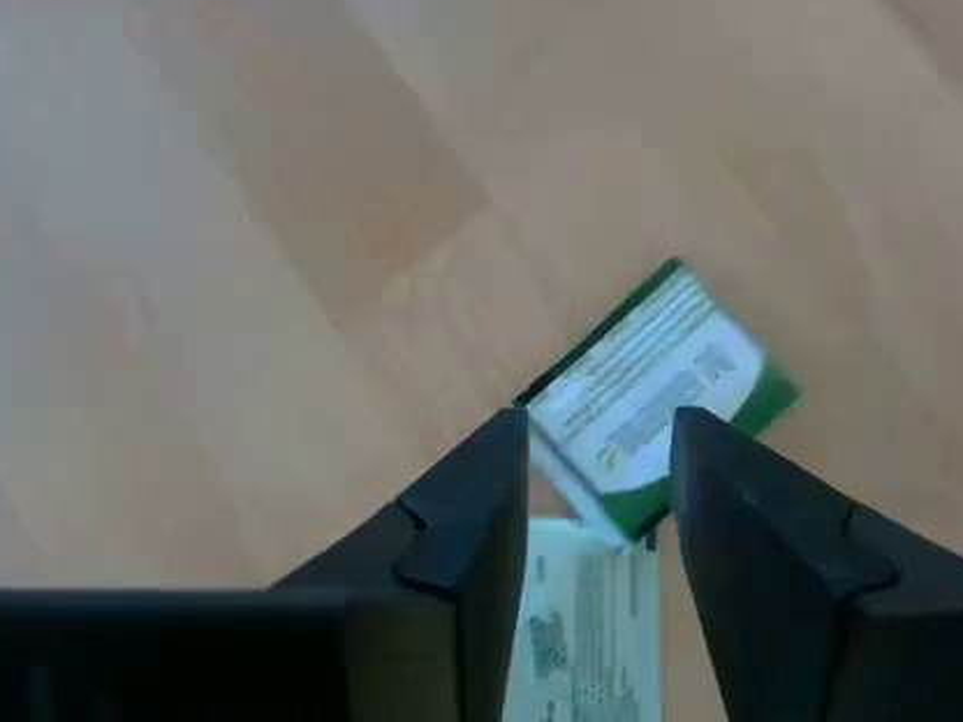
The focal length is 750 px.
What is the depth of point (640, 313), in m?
0.16
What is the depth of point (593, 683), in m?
0.16
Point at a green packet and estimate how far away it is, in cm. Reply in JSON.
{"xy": [665, 359], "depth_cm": 15.9}
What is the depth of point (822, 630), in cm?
6.8
